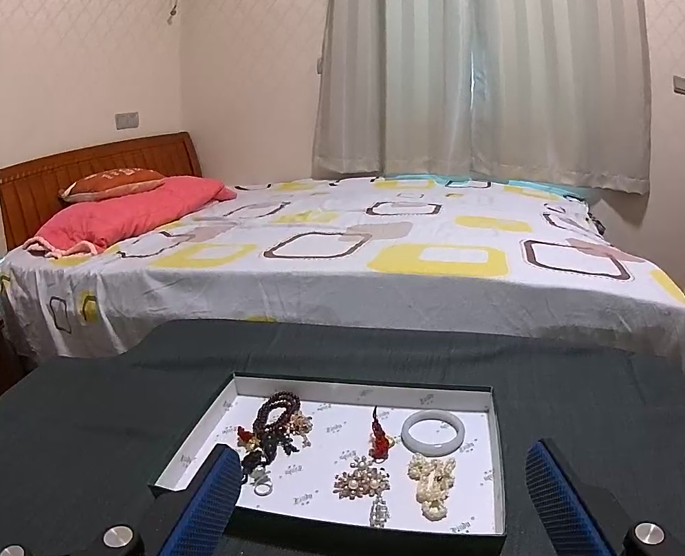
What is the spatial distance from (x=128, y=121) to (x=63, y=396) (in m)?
1.906

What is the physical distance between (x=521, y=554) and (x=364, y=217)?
3.507 feet

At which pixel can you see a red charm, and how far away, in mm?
(379, 431), 421 mm

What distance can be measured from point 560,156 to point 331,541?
1.929 meters

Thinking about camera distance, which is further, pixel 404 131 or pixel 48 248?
pixel 404 131

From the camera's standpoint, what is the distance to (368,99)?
1982mm

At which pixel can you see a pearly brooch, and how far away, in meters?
(360,482), 0.372 meters

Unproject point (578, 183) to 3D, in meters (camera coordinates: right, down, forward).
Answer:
(1.087, -0.484, 1.735)

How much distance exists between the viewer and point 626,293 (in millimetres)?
601

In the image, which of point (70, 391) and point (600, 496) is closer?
point (600, 496)

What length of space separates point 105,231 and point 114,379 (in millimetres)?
878

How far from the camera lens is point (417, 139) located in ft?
6.408

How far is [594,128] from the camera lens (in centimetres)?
164.0

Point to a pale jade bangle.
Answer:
(432,431)

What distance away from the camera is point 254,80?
219.1cm

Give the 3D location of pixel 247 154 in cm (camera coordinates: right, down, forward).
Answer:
(-55.8, -72.4, 234.9)

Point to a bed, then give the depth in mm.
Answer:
(351, 269), 772 mm

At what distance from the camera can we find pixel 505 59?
5.484 ft

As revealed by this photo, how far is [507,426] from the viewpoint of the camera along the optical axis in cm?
43.3

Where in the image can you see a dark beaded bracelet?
(278, 418)

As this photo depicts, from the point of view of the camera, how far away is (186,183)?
1772 mm

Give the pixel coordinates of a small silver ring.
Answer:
(262, 487)

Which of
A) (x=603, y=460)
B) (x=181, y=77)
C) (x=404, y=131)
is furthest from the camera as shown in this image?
(x=181, y=77)
